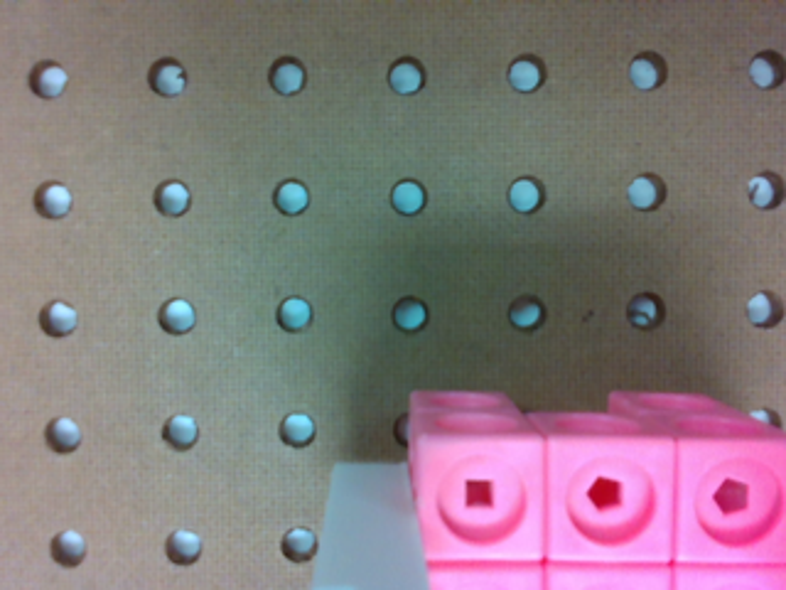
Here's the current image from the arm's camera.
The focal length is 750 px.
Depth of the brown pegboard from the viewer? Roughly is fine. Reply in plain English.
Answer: Looks like 6 in.
